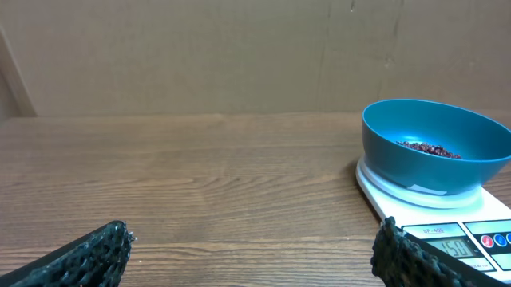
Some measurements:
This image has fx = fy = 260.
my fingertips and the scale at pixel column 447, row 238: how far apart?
11.1 inches

